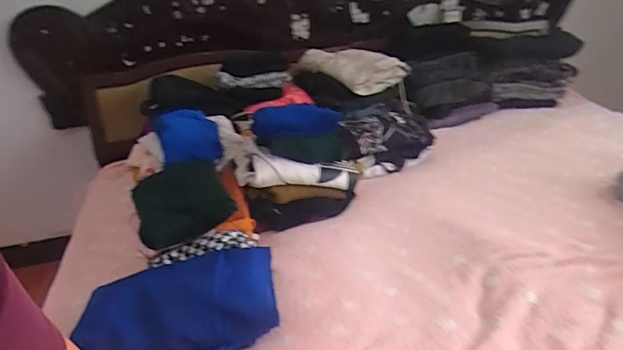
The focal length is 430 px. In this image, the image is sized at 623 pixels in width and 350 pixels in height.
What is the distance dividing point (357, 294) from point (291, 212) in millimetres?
275

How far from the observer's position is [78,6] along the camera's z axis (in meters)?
1.520

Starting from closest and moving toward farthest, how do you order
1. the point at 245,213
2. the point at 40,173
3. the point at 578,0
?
the point at 245,213 < the point at 40,173 < the point at 578,0

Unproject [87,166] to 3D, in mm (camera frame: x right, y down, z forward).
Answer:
(-779, -28, 1469)

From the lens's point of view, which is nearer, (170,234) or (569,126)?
(170,234)

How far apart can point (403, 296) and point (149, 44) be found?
1.352m

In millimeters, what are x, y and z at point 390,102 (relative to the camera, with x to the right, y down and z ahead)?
(249, -229, 1352)

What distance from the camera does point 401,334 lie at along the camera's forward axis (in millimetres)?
690

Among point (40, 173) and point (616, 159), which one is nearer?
point (616, 159)

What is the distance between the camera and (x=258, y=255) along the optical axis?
809 mm

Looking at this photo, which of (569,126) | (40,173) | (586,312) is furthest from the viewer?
(40,173)

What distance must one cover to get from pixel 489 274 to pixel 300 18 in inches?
43.32

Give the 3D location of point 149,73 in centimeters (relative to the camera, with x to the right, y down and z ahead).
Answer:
(-56.1, -35.2, 146.6)

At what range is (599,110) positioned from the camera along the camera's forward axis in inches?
55.30

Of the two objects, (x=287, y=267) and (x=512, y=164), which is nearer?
(x=287, y=267)

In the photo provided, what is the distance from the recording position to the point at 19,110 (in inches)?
61.08

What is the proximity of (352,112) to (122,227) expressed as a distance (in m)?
0.728

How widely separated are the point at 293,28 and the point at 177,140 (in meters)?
0.747

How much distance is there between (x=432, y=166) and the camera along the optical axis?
113.0cm

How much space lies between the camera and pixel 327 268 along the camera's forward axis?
0.829m

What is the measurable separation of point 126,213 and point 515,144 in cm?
107.7

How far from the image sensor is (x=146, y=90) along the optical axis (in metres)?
1.314

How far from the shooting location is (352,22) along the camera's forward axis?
1548 mm
